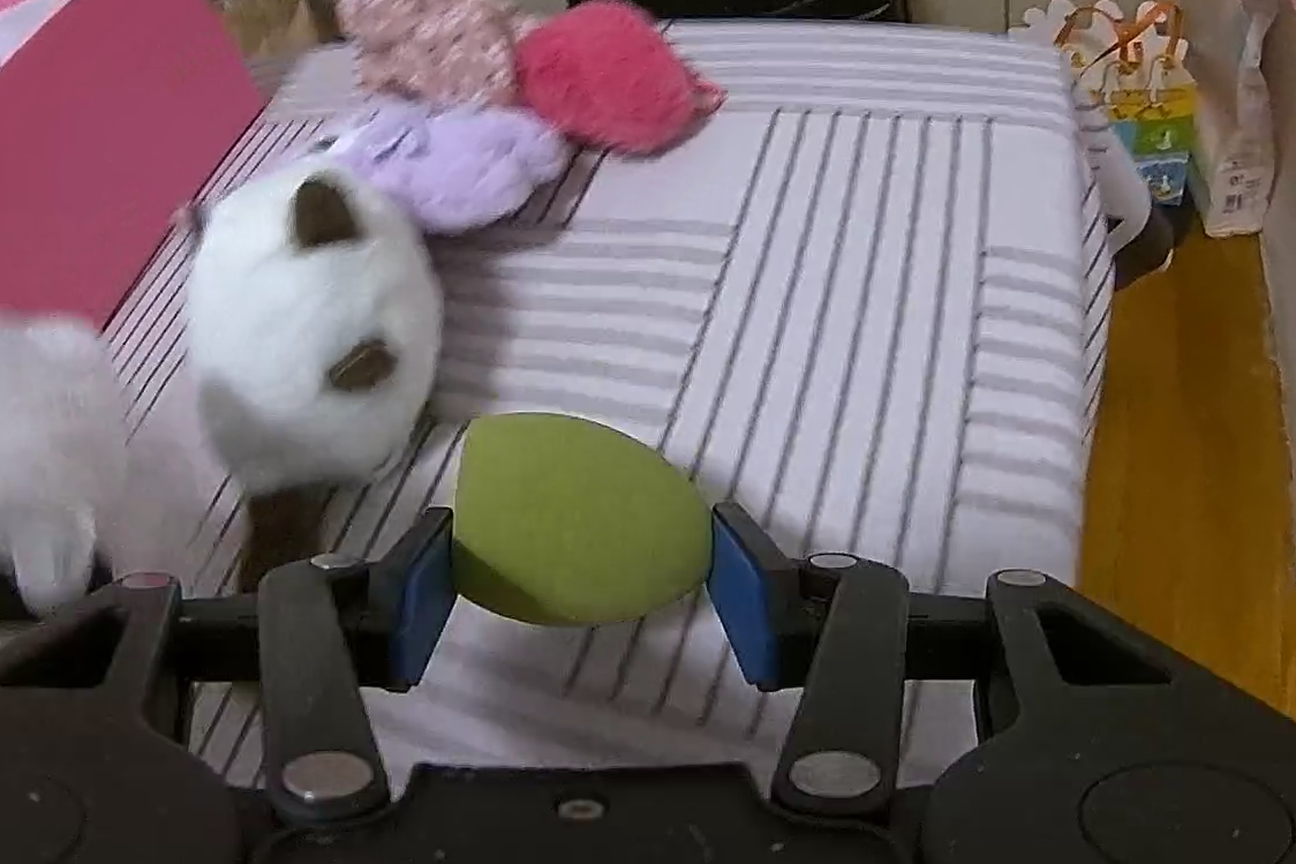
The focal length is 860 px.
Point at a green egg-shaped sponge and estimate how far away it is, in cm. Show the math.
Position in the image: (575, 525)
Edges: (582, 419), (582, 624)
Size in the image = 624 - 419 = 205 px
Actual size ≈ 3.6 cm
Depth = focal length · actual size / size in the image = 860 · 3.6 / 205 = 15.1 cm
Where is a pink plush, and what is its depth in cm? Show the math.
Position in the image: (601, 73)
Edges: (559, 129), (659, 35)
Size in the image = √((659 - 559)² + (129 - 35)²) = 137 px
Actual size ≈ 4.4 cm
Depth = focal length · actual size / size in the image = 860 · 4.4 / 137 = 27.6 cm
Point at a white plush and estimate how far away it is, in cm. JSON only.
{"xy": [274, 307], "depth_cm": 18.1}
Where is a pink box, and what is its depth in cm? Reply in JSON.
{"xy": [24, 171], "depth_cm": 26.6}
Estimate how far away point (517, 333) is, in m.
0.24
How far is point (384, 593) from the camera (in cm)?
11.3
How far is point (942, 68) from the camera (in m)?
0.26
